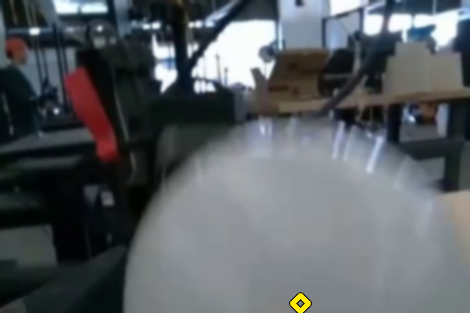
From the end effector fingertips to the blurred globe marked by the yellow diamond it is 4.2 cm.
